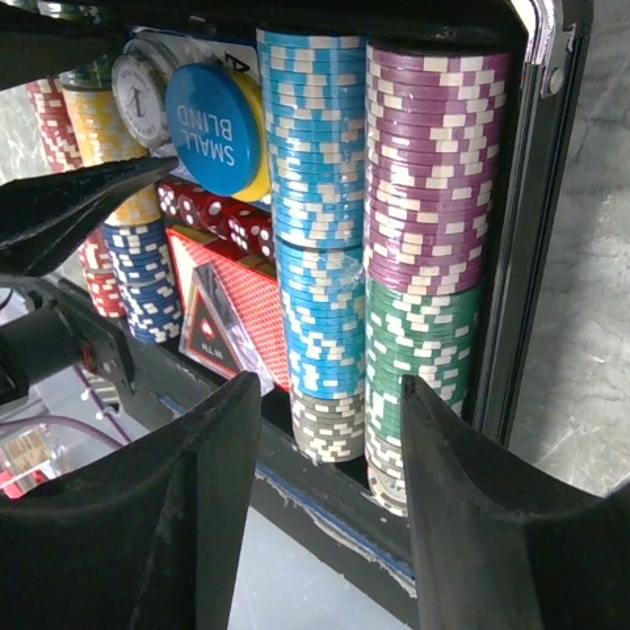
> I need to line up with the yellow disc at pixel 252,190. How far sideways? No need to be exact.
3 centimeters left
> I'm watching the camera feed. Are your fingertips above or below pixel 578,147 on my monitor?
Below
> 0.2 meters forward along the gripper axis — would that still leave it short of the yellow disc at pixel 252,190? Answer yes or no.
No
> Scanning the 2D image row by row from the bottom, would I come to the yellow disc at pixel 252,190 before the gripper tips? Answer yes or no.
No
